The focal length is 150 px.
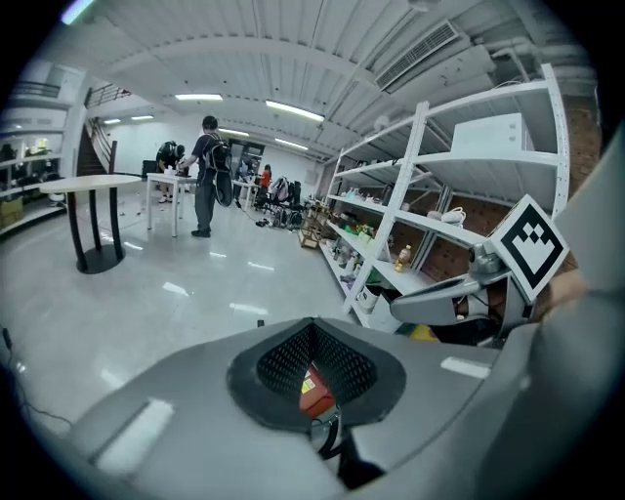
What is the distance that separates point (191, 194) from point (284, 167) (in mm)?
3568

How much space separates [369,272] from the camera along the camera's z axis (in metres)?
1.177

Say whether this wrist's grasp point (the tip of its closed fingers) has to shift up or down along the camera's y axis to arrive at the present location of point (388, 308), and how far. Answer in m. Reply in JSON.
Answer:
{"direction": "down", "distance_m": 0.333}

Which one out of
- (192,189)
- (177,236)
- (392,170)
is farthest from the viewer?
(192,189)

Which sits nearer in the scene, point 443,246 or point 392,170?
point 443,246

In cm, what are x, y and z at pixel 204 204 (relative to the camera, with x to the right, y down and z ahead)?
(-143.1, -57.3, 166.8)

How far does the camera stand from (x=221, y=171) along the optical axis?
1.552m

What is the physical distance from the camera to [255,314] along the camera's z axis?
101.9 cm

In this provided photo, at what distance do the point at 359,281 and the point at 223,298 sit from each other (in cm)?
115.4

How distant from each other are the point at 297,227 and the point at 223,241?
202.6 centimetres

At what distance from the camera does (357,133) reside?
3.311 meters

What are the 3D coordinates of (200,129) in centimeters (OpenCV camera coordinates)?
(-360.5, -383.0, 330.0)

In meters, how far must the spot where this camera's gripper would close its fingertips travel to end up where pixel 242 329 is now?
1.020

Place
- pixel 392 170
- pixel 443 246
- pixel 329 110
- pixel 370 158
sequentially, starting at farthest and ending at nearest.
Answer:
1. pixel 329 110
2. pixel 370 158
3. pixel 392 170
4. pixel 443 246

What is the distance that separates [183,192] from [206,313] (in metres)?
2.395

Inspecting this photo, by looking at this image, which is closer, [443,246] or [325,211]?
[443,246]

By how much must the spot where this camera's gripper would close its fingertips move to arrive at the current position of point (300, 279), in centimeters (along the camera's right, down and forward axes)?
(-14.6, 31.9, 156.2)

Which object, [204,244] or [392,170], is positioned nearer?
[392,170]

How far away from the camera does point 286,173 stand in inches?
214.52

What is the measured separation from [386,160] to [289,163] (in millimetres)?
4364

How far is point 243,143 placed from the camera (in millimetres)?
5082

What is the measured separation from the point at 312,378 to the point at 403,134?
202.9 cm

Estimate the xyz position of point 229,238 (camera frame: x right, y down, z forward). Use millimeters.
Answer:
(-1252, -134, 2074)

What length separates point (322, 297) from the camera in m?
1.486

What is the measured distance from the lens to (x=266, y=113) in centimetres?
326.2

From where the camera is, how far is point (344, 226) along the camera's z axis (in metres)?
2.098

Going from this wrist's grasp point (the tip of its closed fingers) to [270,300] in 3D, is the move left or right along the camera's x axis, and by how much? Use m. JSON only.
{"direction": "left", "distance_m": 0.369}
